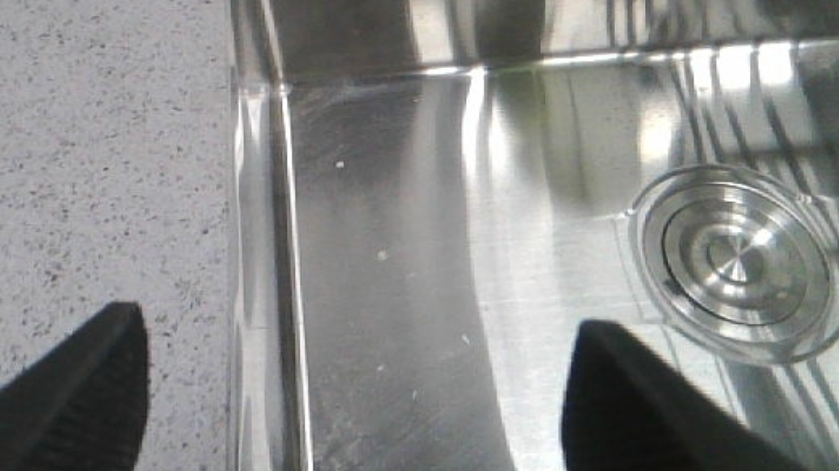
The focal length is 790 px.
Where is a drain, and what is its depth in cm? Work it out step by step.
Pixel: (731, 254)
Edge pixels: (707, 166), (760, 359)
Apparent size = √((760 − 707)² + (359 − 166)²) = 200 px
Real size ≈ 12.6 cm
Depth = focal length × real size / apparent size = 790 × 12.6 / 200 = 49.8 cm
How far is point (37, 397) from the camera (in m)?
0.087
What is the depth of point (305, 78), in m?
0.553
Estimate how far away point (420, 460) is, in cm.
43.4
